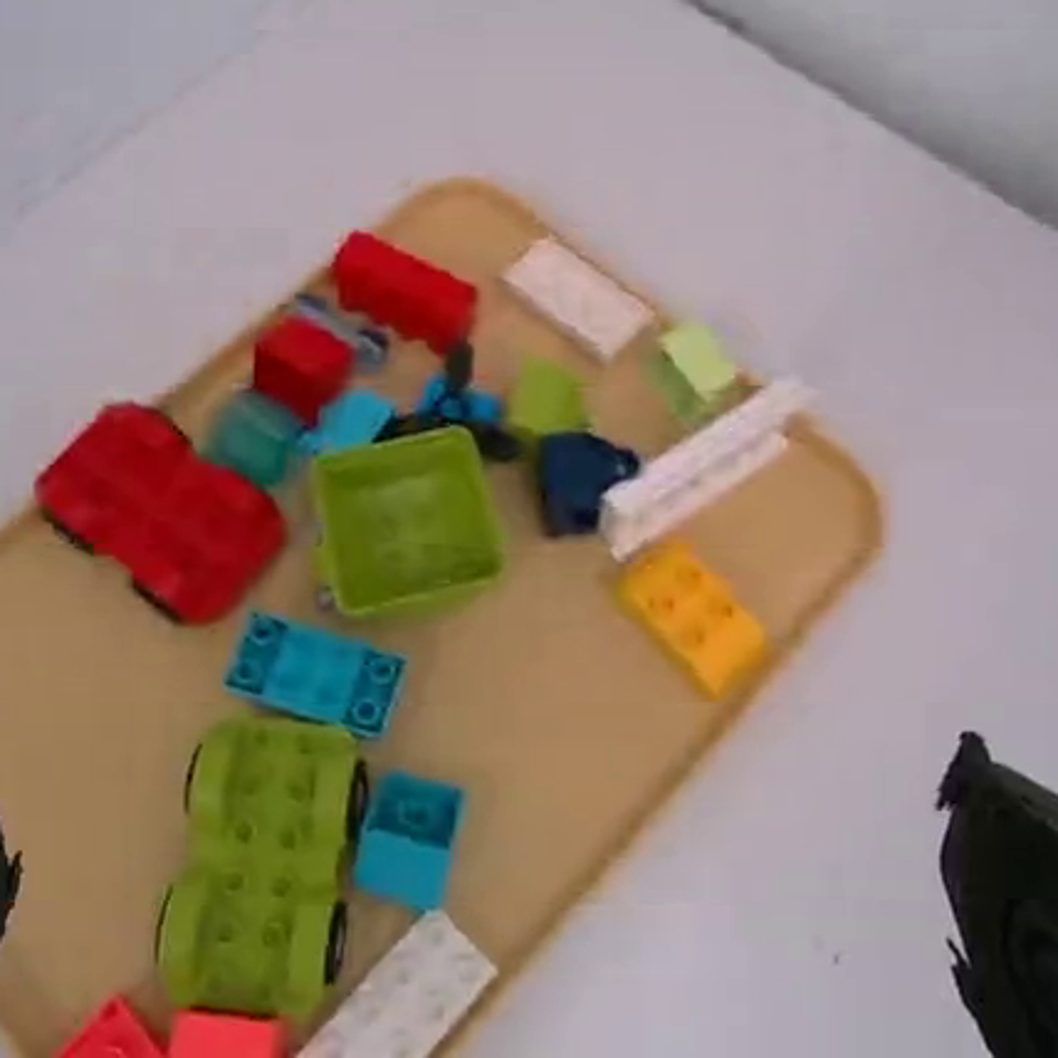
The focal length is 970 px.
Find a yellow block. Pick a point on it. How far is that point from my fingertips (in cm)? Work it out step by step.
Where the fingertips would meet: pixel (476, 824), depth ≈ 9.5 cm
Yellow block: pixel (695, 621), depth ≈ 37.3 cm
Forward = object depth - fingertip depth = 37.3 - 9.5 = 27.8 cm
Right of the fingertips ≈ 8.6 cm
Down from the fingertips ≈ 2.2 cm
Distance = sqrt(forward^2 + right^2 + down^2) = sqrt(27.8^2 + 8.6^2 + 2.2^2) = 29.2 cm
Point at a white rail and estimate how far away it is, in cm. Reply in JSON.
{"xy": [710, 468], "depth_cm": 37.9}
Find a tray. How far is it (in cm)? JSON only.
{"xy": [525, 737], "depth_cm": 37.3}
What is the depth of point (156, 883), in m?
0.350
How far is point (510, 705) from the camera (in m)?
0.378
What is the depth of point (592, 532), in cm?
39.9
